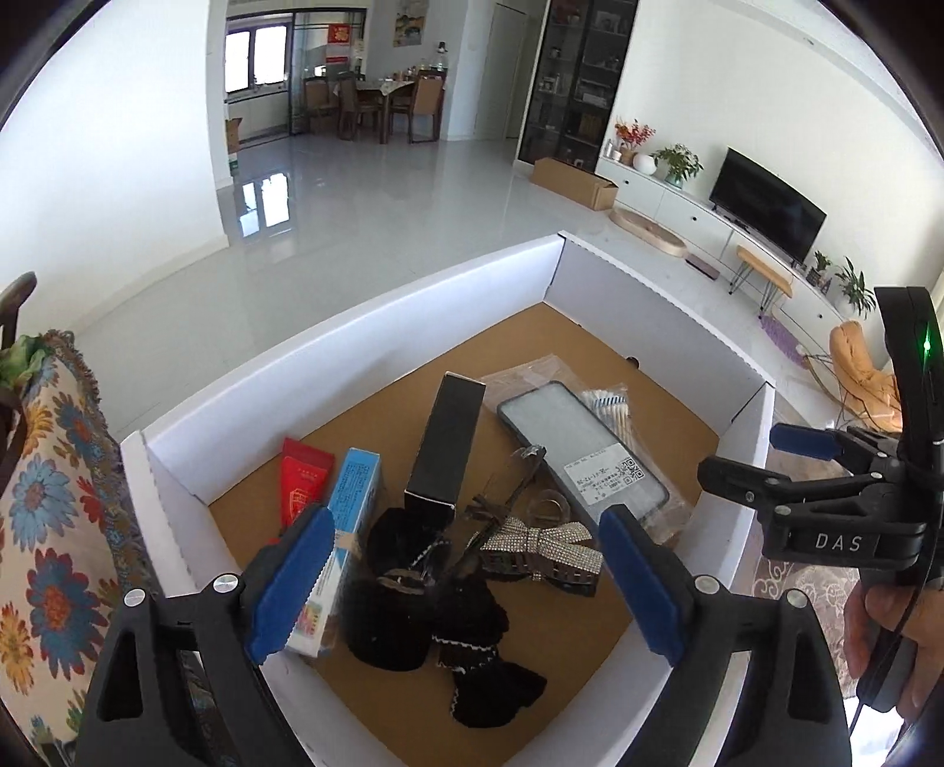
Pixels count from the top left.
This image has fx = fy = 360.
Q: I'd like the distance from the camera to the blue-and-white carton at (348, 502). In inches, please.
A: I'd say 8.3 inches.
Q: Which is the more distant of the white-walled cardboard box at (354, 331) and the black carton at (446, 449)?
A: The white-walled cardboard box is further away.
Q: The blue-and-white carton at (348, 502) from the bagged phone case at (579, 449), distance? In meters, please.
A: About 0.193 meters apart.
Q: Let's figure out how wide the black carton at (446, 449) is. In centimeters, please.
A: Looks like 3.2 centimeters.
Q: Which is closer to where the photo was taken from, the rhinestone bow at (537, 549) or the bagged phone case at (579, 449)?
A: The rhinestone bow, by the look of it.
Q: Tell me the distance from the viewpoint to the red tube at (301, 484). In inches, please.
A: It's 9.4 inches away.
